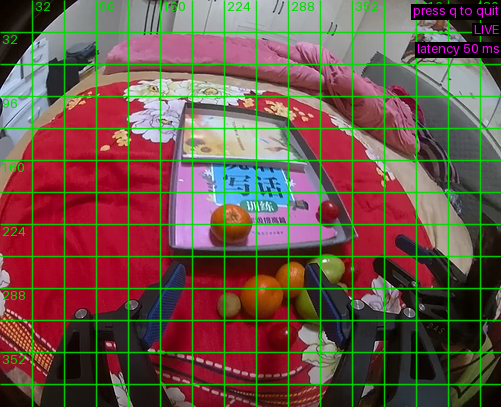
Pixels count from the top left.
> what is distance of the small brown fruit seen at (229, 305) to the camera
roughly 16.2 centimeters
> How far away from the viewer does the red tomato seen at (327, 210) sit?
roughly 25.3 centimeters
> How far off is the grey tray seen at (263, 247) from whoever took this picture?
roughly 17.9 centimeters
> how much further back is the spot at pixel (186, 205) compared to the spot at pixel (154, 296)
roughly 13.9 centimeters
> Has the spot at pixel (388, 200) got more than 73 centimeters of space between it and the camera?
no
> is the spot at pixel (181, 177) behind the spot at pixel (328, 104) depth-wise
no
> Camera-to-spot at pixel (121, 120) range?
roughly 27.3 centimeters
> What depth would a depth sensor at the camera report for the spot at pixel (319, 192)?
roughly 29.8 centimeters
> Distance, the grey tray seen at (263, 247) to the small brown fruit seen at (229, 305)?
roughly 6.3 centimeters
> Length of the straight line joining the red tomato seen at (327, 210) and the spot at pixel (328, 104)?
roughly 67.1 centimeters
